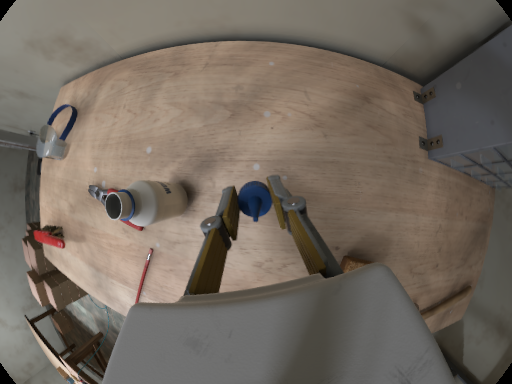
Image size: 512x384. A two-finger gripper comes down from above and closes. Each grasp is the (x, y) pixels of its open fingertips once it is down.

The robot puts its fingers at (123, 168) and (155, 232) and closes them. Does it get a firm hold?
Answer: Yes

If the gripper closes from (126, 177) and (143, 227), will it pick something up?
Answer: Yes

